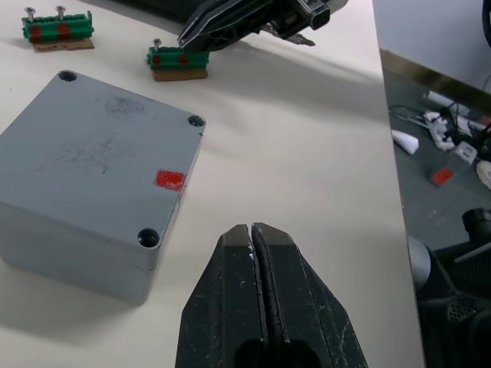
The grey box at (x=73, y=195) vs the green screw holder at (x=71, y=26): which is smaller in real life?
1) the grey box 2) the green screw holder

2)

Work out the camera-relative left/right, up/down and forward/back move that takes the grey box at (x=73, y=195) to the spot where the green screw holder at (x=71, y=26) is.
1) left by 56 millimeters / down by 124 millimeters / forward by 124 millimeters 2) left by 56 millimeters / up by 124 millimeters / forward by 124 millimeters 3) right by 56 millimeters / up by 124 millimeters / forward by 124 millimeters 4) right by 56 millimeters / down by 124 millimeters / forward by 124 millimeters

2)

